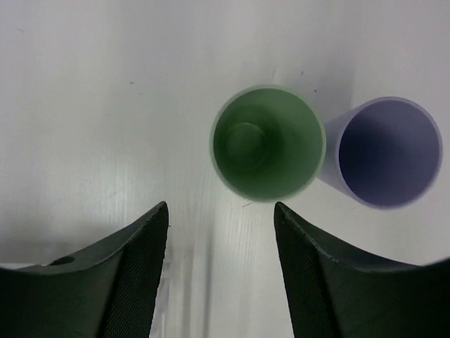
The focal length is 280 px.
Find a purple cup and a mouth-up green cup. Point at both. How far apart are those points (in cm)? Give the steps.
Purple cup: pixel (383, 158), depth ~ 26.9 cm
Mouth-up green cup: pixel (268, 136), depth ~ 32.2 cm
Gap in the image plane ~ 10.9 cm
Depth gap = 32.2 - 26.9 = 5.3 cm
Total distance = sqrt(gap in the image plane**2 + depth gap**2) = sqrt(10.9**2 + 5.3**2) = 12.1 cm
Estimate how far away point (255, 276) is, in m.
0.343
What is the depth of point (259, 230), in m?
0.339
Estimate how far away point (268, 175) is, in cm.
27.9
